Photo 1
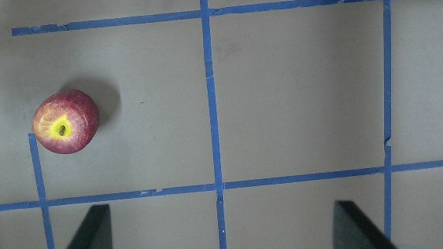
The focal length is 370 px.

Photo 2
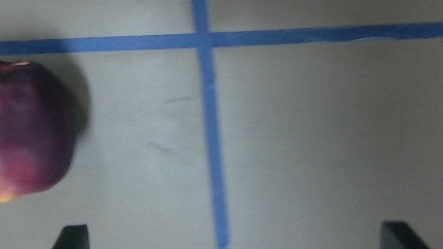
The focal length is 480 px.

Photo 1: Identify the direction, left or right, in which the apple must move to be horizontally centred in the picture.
right
